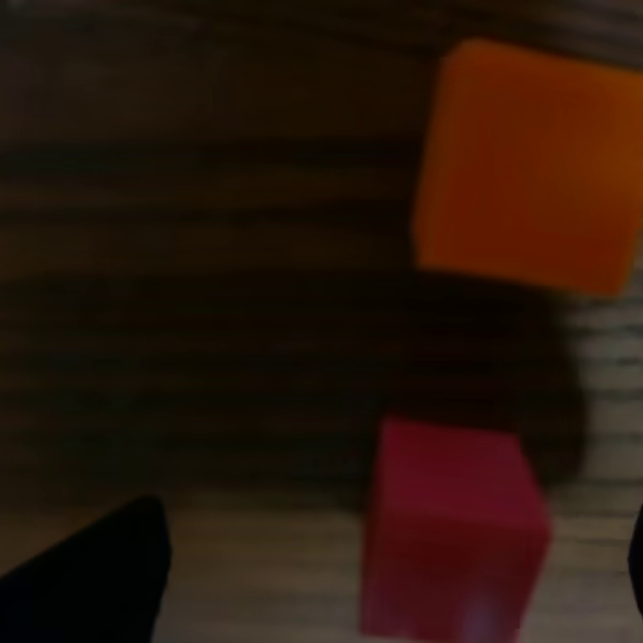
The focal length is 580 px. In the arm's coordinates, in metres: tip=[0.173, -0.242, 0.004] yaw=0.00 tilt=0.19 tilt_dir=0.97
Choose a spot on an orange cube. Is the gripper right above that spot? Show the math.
Orange cube: pixel (549, 165)
Spot straight below the gripper: (394, 537)
Gap right in the picture ≈ 0.017 m
Gap up in the picture ≈ 0.060 m
Picture right, in the arm's axes = (cos(yaw), sin(yaw)) = (cos(0.00), sin(0.00)) = (1.000, 0.000)
Picture up, in the arm's axes = (-sin(yaw), cos(yaw)) = (0.000, 1.000)
Move = gap right × picture right + gap up × picture up = 0.017 × (1.000, 0.000) + 0.060 × (0.000, 1.000) = (0.017, 0.060) m
Goal = tip + move = (0.173, -0.242) + (0.017, 0.060) = (0.190, -0.182) m
Length of the move = √(0.017² + 0.060²) = 0.062 m
Lined up (within 0.02 m)? 0.062 ≥ 0.02, so no
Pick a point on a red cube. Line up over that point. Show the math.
Red cube: pixel (450, 529)
Spot straight below the gripper: (394, 537)
Gap right in the picture ≈ 0.007 m
Gap up in the picture ≈ 0.011 m
Picture right, in the arm's axes = (cos(yaw), sin(yaw)) = (cos(0.00), sin(0.00)) = (1.000, 0.000)
Picture up, in the arm's axes = (-sin(yaw), cos(yaw)) = (0.000, 1.000)
Move = gap right × picture right + gap up × picture up = 0.007 × (1.000, 0.000) + 0.011 × (0.000, 1.000) = (0.007, 0.011) m
Goal = tip + move = (0.173, -0.242) + (0.007, 0.011) = (0.180, -0.231) m
Length of the move = √(0.007² + 0.011²) = 0.013 m
Lined up before moving (within 0.02 m)? 0.013 < 0.02, so yes
